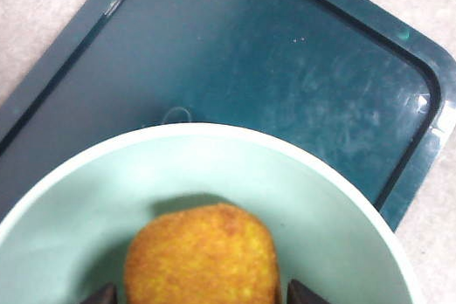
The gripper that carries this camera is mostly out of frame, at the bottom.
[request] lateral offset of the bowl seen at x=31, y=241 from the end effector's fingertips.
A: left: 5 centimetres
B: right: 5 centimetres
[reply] A
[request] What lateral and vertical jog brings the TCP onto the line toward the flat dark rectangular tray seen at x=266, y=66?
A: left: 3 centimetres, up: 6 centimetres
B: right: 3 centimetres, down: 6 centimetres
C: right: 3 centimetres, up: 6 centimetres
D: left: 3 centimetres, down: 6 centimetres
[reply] C
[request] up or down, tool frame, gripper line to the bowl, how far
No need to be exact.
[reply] Up: 2 centimetres.
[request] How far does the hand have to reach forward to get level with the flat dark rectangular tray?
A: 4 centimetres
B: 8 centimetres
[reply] B
